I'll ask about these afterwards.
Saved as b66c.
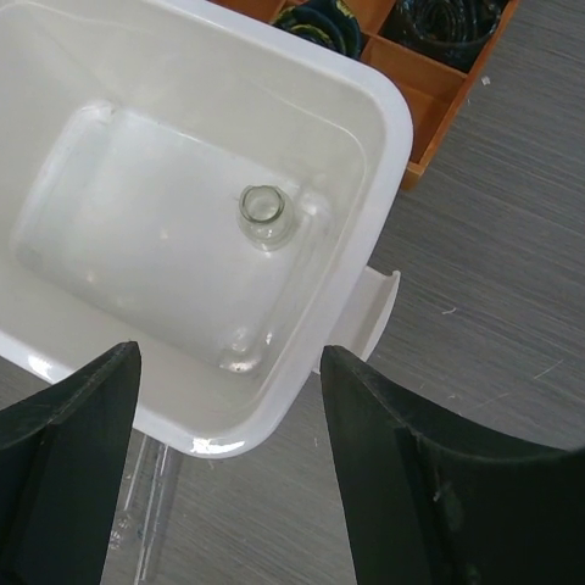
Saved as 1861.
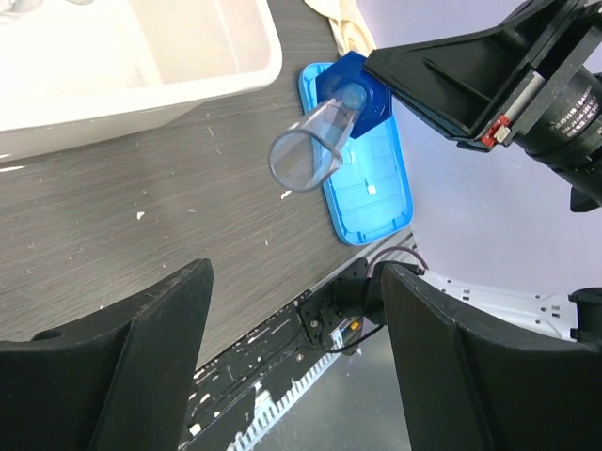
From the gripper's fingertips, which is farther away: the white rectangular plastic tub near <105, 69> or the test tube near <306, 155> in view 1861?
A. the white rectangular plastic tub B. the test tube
A.
